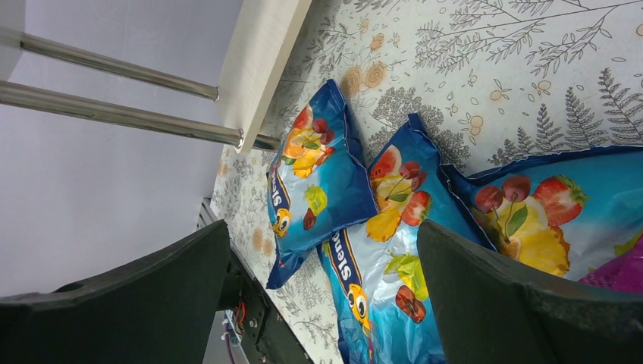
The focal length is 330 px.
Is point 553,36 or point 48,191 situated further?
point 48,191

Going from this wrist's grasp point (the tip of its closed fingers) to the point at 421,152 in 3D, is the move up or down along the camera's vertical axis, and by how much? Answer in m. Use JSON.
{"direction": "up", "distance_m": 0.048}

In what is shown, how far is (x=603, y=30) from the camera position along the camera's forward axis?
0.679 ft

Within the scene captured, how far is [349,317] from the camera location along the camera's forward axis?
0.303m

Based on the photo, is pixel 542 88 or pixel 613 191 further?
pixel 542 88

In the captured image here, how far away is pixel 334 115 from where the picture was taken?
384mm

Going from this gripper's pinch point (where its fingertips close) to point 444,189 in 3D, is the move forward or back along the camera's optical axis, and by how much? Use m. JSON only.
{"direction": "forward", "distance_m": 0.097}

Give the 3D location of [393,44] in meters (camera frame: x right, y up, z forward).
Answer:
(0.074, 0.152, 0.352)

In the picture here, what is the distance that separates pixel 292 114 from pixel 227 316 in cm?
39.6

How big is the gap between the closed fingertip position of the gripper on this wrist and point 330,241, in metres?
0.192

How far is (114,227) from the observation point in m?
0.722

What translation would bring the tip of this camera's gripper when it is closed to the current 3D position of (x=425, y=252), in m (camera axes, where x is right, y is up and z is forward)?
(0.043, -0.010, -0.011)

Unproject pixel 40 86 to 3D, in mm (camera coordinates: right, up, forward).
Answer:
(-497, 173, 568)

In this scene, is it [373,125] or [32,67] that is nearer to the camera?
[373,125]

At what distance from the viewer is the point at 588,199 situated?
0.545 ft

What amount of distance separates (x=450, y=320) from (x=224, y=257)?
3.60 inches

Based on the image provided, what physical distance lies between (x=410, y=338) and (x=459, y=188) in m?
0.120

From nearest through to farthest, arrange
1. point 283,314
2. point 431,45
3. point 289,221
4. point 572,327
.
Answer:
point 572,327
point 431,45
point 289,221
point 283,314

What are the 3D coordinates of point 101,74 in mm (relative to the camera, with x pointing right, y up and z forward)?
(-417, 208, 606)

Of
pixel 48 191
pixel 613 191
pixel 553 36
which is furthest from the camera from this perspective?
pixel 48 191

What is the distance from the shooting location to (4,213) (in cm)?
60.6

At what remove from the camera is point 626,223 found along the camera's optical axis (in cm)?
15.2

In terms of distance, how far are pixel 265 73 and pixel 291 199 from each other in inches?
7.11

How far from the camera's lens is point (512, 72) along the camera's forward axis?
0.818 ft

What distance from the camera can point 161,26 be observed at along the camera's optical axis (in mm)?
629

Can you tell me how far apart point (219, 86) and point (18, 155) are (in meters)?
0.383

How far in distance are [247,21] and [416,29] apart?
305mm
